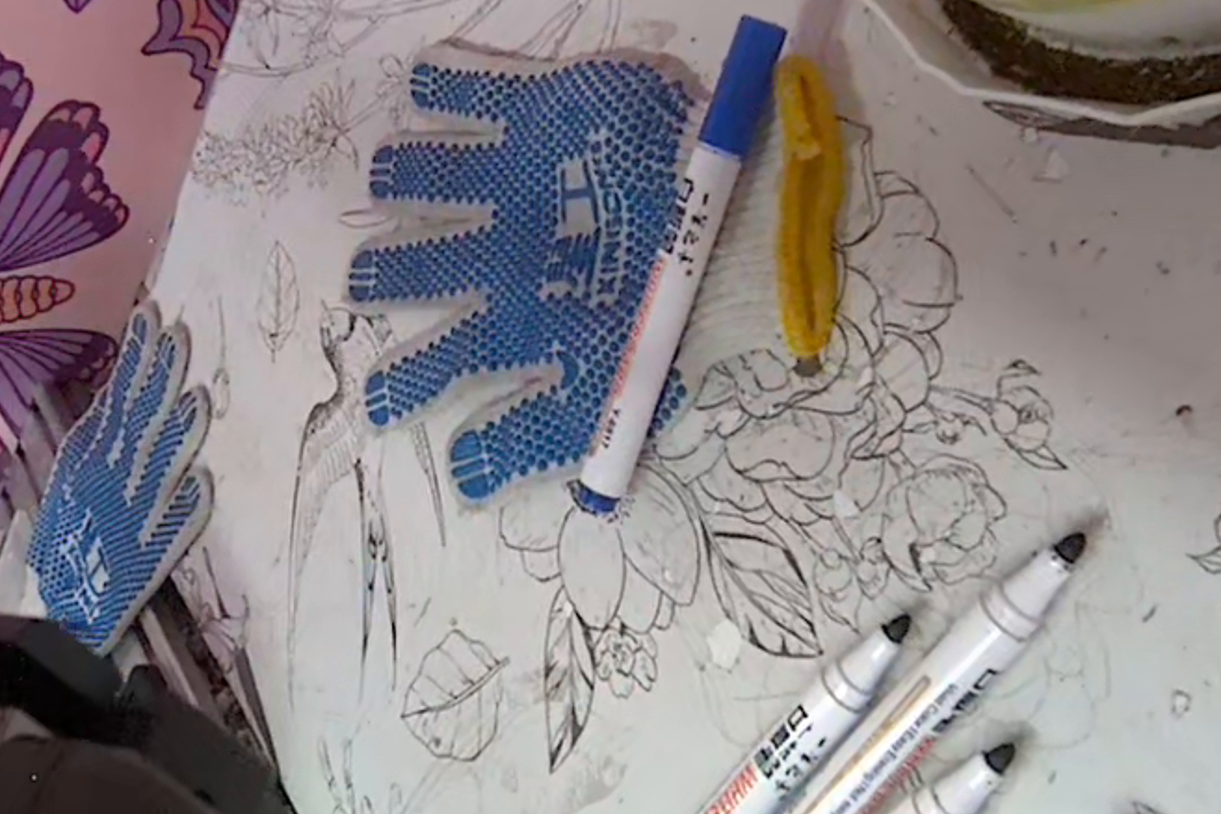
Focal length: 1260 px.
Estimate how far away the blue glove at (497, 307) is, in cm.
39.7
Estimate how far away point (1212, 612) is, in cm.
25.3
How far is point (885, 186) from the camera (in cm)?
32.2
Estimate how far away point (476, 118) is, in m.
0.45
